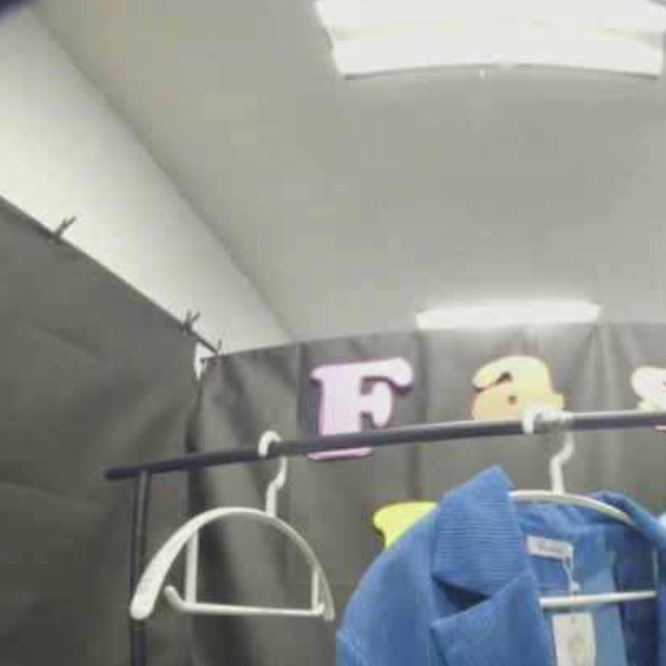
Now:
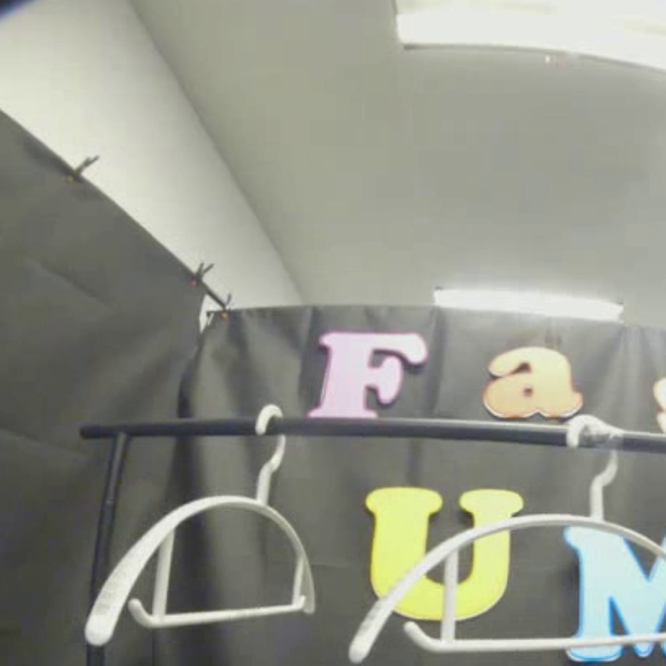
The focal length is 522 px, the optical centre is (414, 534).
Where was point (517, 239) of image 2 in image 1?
[486, 254]
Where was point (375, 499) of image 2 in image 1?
[382, 517]
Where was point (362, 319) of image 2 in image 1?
[348, 350]
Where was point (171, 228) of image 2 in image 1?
[154, 281]
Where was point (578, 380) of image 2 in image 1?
[558, 382]
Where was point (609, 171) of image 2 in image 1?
[560, 175]
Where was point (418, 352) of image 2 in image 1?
[404, 375]
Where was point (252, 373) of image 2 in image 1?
[252, 413]
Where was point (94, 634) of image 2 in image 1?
[134, 617]
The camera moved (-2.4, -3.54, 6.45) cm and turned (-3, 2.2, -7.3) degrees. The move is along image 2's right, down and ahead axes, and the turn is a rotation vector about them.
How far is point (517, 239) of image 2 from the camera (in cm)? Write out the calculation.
Same point in image 1: (486, 254)
Lens distortion: too large to triangulate
Depth: about 235.1 cm
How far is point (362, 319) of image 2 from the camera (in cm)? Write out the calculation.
Same point in image 1: (348, 350)
Lens distortion: too large to triangulate
Depth: about 130.8 cm
